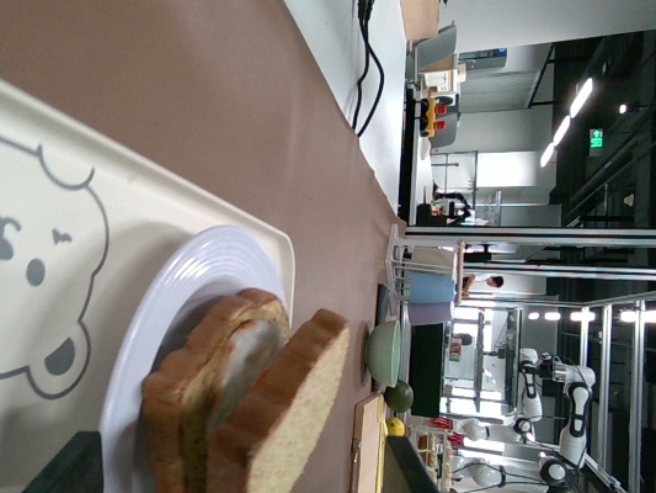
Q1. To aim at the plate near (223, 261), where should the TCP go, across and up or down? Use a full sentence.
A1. In the wrist camera view, aligning the jaws with the plate near (223, 261) takes a move of 1.9 centimetres left and 6.3 centimetres up.

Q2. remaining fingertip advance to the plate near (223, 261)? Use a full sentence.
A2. The gripper's remaining advance to be level with the plate near (223, 261) is 11.6 centimetres.

